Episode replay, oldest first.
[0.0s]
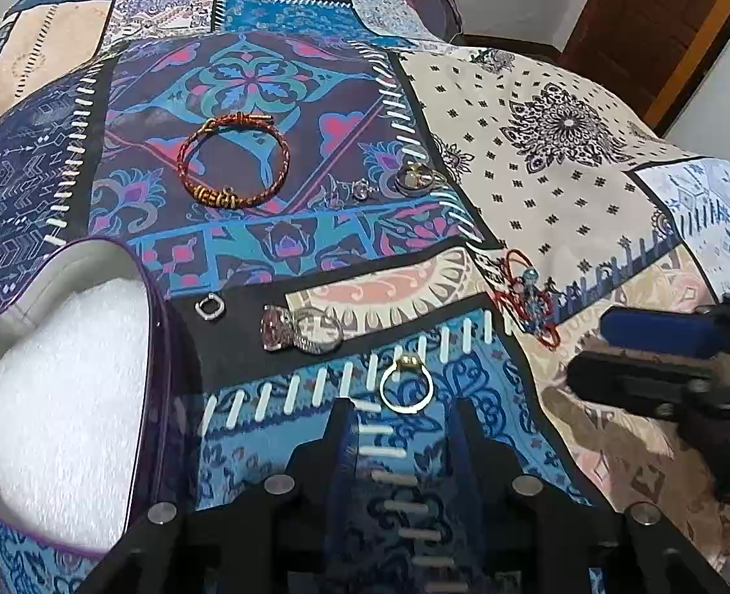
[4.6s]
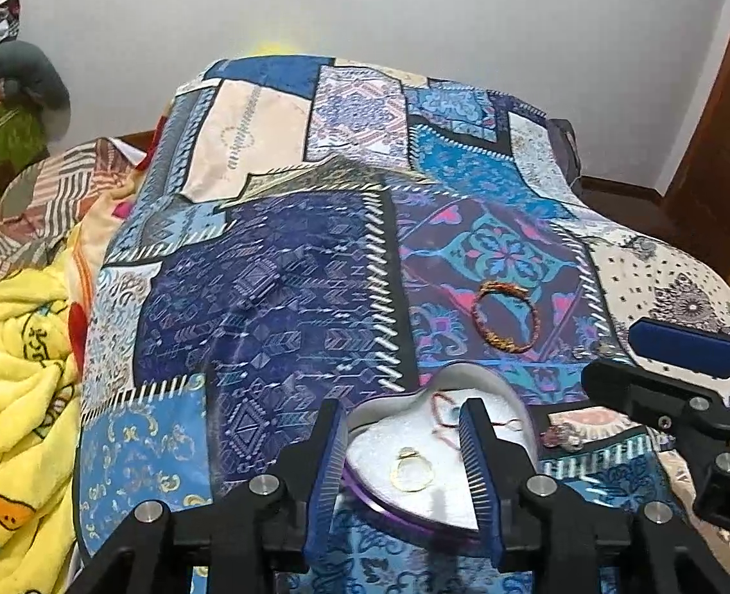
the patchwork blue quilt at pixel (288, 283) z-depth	27.8 centimeters.
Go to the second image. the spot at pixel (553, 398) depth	24.2 centimeters.
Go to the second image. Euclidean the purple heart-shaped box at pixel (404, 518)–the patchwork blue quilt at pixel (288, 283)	18.0 centimeters.
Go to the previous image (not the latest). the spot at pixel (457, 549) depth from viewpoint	10.4 centimeters.
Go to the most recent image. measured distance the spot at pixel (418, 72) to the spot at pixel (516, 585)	155.6 centimeters.
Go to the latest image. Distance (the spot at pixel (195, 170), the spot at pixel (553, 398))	48.9 centimeters.
